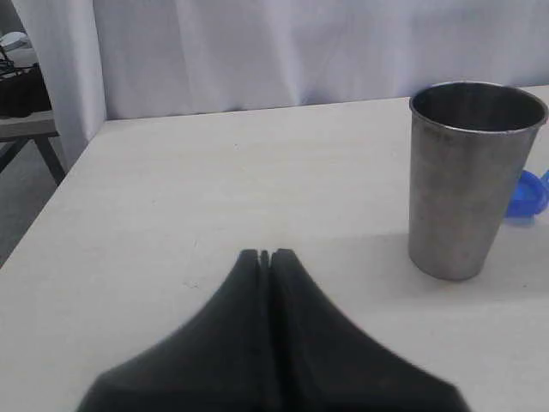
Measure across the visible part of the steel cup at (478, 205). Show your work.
True span ≈ 15.1 cm
Endpoints: (478, 273), (479, 83)
Span in the image = √((479 − 478)² + (273 − 83)²) = 190 px
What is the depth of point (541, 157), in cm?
48.1
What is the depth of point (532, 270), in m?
0.346
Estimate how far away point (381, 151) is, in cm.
52.6
